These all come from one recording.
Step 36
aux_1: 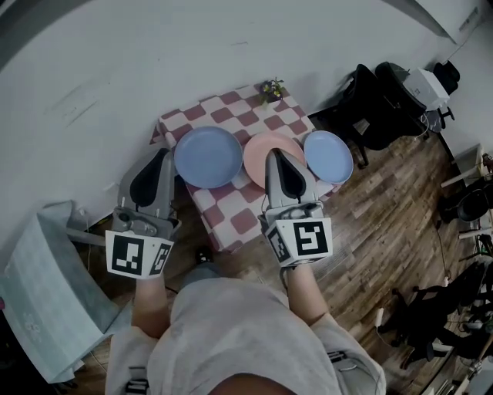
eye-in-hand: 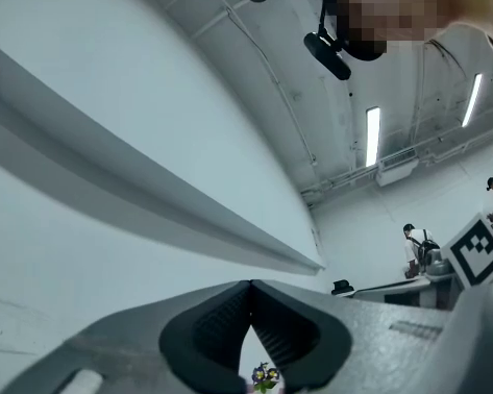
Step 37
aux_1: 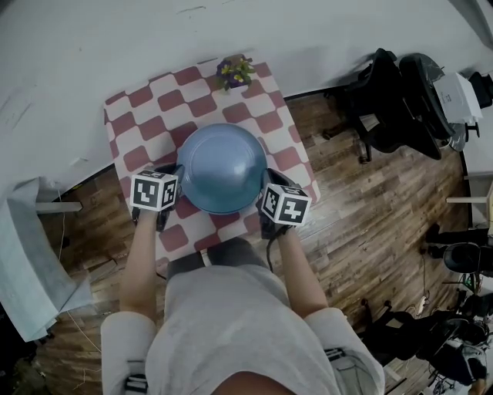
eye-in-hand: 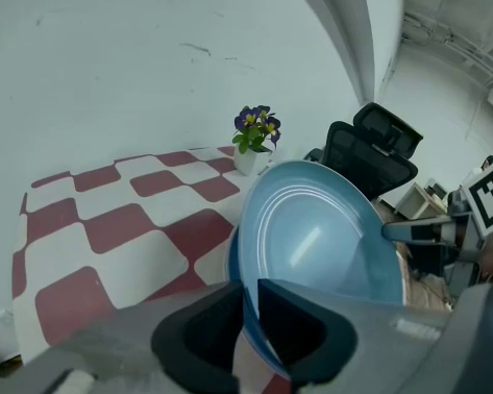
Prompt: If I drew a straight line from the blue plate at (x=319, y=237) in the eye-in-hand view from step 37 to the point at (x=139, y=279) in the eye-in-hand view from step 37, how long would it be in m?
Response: 0.20 m

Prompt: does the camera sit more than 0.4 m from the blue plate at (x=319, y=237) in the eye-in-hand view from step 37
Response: no

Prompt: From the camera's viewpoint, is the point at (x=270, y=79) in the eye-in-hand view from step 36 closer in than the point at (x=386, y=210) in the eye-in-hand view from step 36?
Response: yes

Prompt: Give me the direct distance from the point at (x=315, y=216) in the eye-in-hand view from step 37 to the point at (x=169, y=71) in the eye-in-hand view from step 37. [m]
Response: 0.38 m

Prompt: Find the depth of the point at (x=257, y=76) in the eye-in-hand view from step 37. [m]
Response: 0.43 m

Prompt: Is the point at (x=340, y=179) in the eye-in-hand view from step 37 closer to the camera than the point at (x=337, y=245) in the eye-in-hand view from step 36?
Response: yes

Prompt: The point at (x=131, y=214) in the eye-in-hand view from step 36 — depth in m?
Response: 0.42 m

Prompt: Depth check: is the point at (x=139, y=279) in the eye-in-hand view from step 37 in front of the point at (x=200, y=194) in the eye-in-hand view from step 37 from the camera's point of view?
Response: yes

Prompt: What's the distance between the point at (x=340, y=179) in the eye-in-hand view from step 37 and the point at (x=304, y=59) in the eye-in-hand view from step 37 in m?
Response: 0.65 m

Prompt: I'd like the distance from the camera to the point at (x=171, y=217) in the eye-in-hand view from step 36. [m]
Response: 0.55 m

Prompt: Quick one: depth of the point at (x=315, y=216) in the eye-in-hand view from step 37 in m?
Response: 0.18 m

